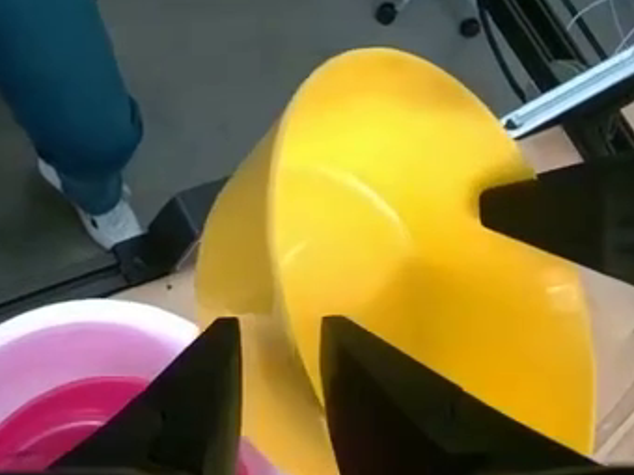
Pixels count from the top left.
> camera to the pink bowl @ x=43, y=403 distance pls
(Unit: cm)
The depth is 22.8 cm.
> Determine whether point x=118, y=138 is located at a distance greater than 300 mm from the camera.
yes
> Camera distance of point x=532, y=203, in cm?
The depth is 19.2 cm.
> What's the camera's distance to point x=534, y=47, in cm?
Estimated at 62.7 cm.
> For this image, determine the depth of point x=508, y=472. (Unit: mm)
Maybe 60 mm.
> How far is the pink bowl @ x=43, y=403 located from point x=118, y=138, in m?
Around 0.514 m, point to point.
